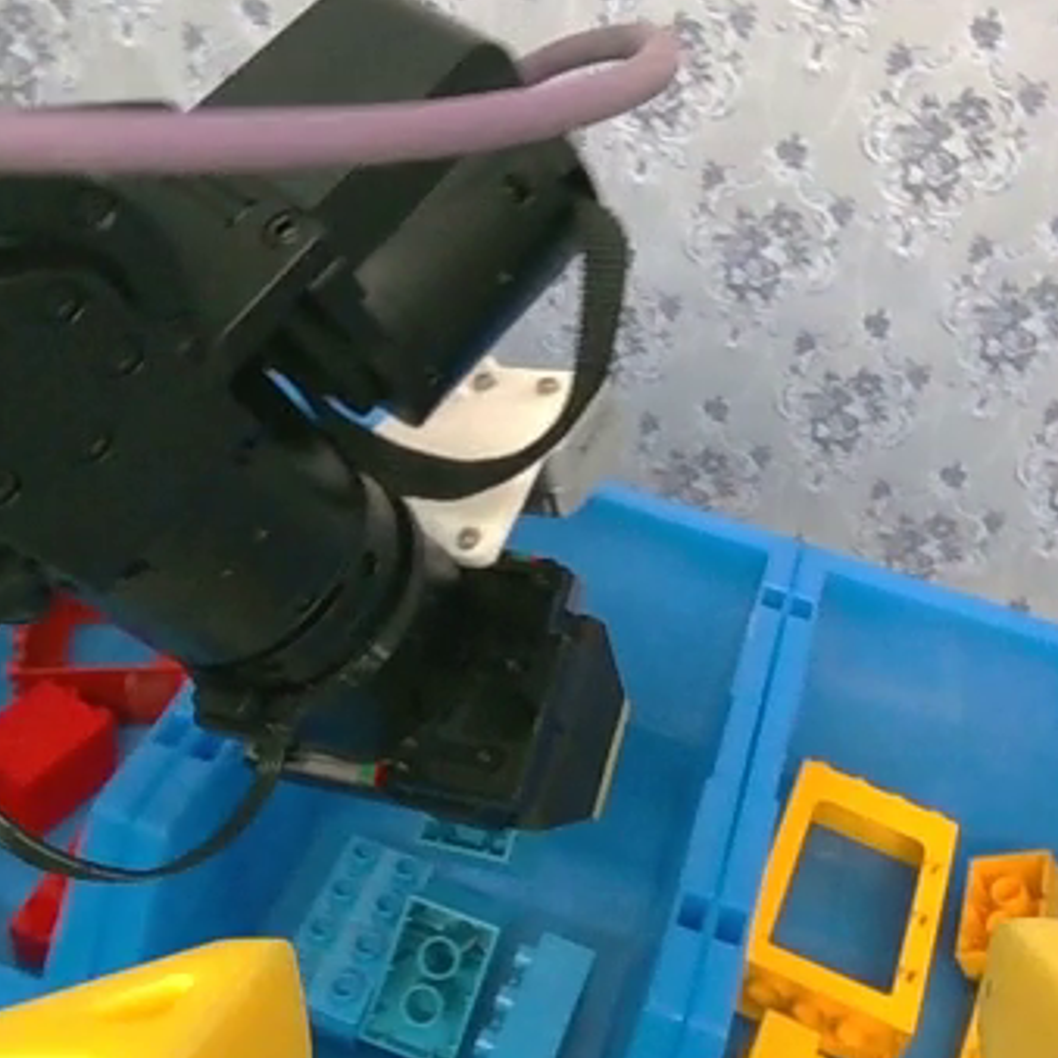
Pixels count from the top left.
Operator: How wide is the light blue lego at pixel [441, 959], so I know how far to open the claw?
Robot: 0.031 metres
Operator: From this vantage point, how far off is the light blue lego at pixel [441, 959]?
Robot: 0.403 metres
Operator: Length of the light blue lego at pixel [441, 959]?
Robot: 0.047 metres
